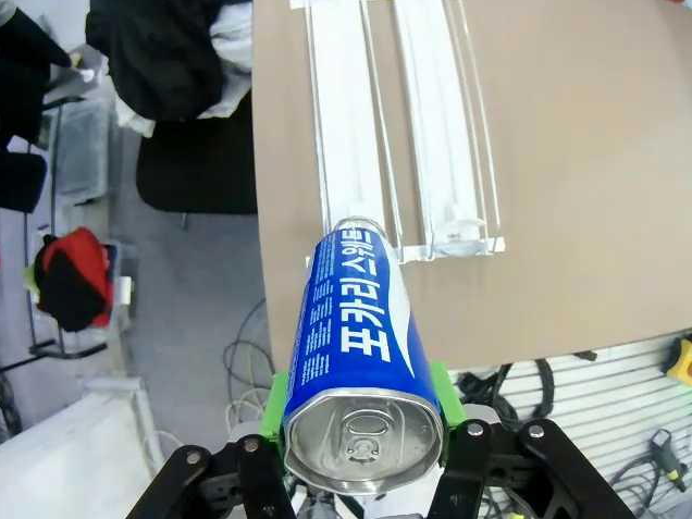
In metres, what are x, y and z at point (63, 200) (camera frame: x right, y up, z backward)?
(-1.146, 0.253, -1.304)

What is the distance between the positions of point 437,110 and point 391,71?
80mm

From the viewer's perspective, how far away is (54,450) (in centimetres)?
93.5

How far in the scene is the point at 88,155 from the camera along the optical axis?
4.136 feet

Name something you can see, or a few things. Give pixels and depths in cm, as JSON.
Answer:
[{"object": "blue can", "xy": [356, 313], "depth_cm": 14.2}]

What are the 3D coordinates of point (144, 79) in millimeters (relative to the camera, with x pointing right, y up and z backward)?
(-470, 423, -771)

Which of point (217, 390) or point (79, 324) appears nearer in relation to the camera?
point (79, 324)

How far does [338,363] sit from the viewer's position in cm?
11.9

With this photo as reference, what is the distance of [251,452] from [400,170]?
0.42 meters

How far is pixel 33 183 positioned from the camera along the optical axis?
989 millimetres

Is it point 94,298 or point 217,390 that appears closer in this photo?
point 94,298

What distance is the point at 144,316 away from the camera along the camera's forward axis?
1462mm

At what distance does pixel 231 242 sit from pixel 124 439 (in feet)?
3.09

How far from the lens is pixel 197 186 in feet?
3.29

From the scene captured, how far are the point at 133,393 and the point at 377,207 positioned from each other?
59.56 inches

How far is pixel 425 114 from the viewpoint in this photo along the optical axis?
0.47 meters

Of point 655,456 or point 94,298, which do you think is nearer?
point 655,456

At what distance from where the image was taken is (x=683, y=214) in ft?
1.50
